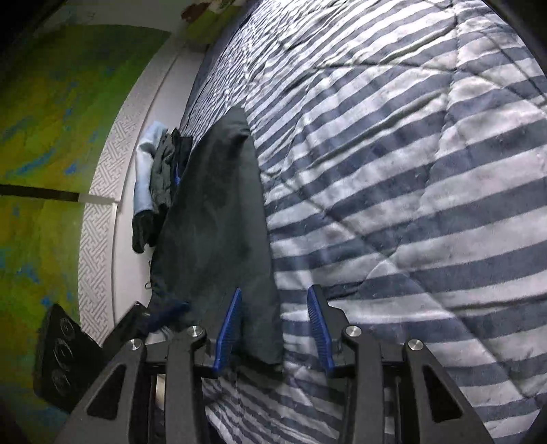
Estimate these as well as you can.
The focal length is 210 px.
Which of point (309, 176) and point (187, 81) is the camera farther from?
Point (187, 81).
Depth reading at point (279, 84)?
About 0.170 meters.
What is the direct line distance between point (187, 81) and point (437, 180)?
About 1.510 meters.
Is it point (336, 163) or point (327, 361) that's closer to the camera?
Point (327, 361).
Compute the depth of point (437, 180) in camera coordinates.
About 0.066 meters.
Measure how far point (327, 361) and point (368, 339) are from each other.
About 0.018 meters.
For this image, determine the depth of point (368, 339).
About 0.068 meters.
